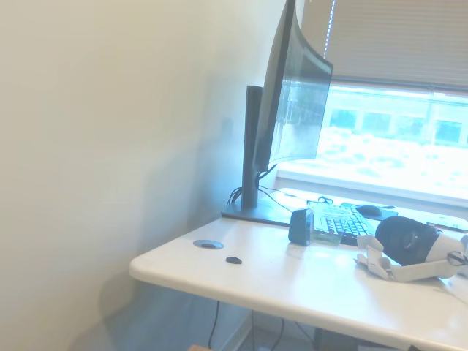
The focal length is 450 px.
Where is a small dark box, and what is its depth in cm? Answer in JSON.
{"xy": [300, 227], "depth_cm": 107.2}
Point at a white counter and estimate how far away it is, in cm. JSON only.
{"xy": [241, 275], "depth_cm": 81.4}
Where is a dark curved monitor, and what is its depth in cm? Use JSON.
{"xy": [292, 102], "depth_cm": 122.4}
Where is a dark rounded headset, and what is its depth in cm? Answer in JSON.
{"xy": [407, 240], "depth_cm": 99.8}
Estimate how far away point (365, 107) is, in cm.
220.3
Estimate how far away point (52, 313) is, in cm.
75.9
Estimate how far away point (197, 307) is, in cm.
141.0
